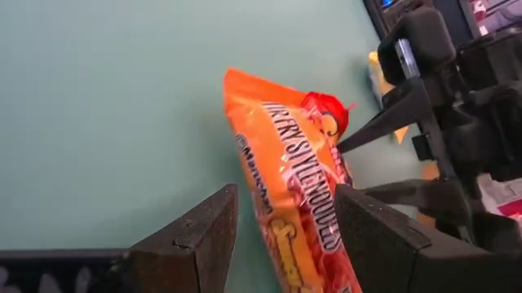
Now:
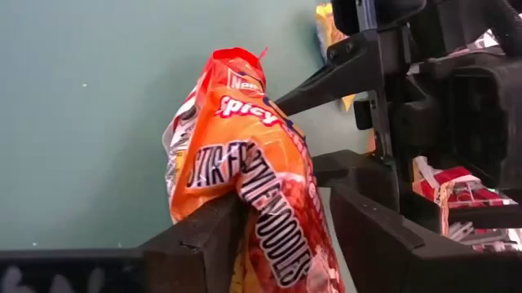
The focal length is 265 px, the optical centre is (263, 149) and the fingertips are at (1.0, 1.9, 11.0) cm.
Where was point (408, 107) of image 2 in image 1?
[458, 130]
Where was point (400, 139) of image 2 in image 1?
[459, 159]
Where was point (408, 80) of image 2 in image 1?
[454, 110]
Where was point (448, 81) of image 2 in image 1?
[489, 105]
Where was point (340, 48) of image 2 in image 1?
[392, 94]
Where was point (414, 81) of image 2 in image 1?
[460, 110]
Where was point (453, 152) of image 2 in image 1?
[511, 161]
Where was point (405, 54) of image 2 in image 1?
[448, 91]
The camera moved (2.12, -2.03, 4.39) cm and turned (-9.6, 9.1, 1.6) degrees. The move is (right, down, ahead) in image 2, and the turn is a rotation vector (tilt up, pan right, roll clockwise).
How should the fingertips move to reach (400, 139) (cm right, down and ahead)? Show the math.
Same point in image 1: (459, 159)
Lens distortion: small
With the camera's turn undone = (459, 159) rotated by (9.6, -9.1, -1.6) degrees = (401, 111)
Disparity in y = 111 - 139 = -28 px
Pixels from centre = 111 - 149 = -38 px
Depth = (focal length * move down - pixels from centre * move ahead) / disparity = (265 * (-2.03) - (-38) * 4.39) / (-28) = (-537.95 - (-166.82)) / (-28) = -371.13 / (-28) = 13.3 cm
Right of the camera = (x - centre x) * depth / focal length = (400 - 263) * 13.3 / 265 = 6.9 cm
Down from the camera = (y - centre y) * depth / focal length = (139 - 149) * 13.3 / 265 = -0.5 cm
Offset = (right, down, depth) - fingertips = (6.9, -0.5, 13.3) - (1.0, 1.9, 11.0) = (5.9, -2.4, 2.3) cm
Would closing now pinch that exact spot? no
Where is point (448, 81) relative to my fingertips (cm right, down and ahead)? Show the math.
Same point in image 1: (489, 105)
Lens distortion: small, but the parallax is too slight for a reliable depth
Depth ~ 12.7 cm
Right of the camera = (x - centre x) * depth / focal length = (448 - 263) * 12.7 / 265 = 8.9 cm
Down from the camera = (y - centre y) * depth / focal length = (81 - 149) * 12.7 / 265 = -3.3 cm
Offset = (right, down, depth) - fingertips = (8.9, -3.3, 12.7) - (1.0, 1.9, 11.0) = (7.9, -5.2, 1.7) cm
Would closing now pinch that exact spot? no
